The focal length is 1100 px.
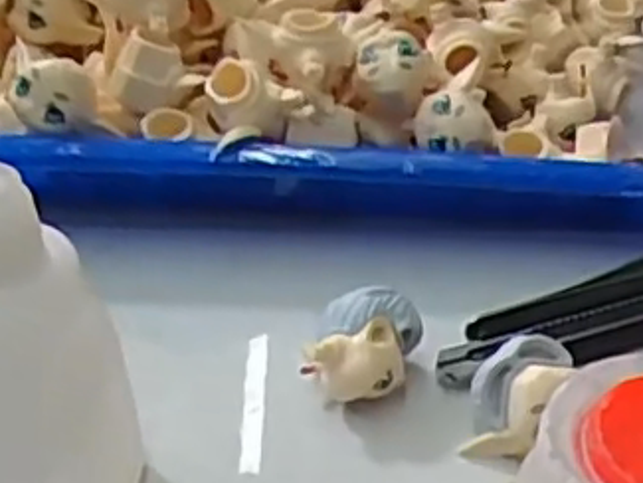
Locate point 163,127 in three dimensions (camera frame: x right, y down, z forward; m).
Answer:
(-0.042, -0.030, 0.307)

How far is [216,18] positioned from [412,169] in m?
0.075

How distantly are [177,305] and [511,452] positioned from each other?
9.6cm

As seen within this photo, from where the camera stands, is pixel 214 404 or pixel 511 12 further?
pixel 511 12

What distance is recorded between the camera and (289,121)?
0.300 metres

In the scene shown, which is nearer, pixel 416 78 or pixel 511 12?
pixel 416 78

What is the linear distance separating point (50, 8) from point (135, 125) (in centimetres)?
4.6

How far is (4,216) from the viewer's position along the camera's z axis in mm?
184

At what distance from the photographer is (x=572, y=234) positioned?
0.314 m

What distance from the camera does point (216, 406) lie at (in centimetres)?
26.2

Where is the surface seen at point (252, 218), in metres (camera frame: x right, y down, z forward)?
(-0.019, -0.006, 0.316)

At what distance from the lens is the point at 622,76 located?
0.346m

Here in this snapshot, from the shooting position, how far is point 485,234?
1.027 ft

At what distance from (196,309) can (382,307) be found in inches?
2.24

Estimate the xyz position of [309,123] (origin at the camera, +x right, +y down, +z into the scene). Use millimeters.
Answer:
(-3, -31, 299)

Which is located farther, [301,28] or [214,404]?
[301,28]

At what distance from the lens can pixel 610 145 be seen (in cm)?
30.1

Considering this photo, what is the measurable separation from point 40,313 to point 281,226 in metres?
0.129

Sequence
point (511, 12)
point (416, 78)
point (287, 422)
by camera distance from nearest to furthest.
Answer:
point (287, 422), point (416, 78), point (511, 12)

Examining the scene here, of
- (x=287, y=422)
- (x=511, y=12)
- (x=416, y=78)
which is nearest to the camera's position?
(x=287, y=422)

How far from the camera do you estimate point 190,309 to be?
285 millimetres

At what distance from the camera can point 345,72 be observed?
0.305 m

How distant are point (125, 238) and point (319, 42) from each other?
0.248 ft
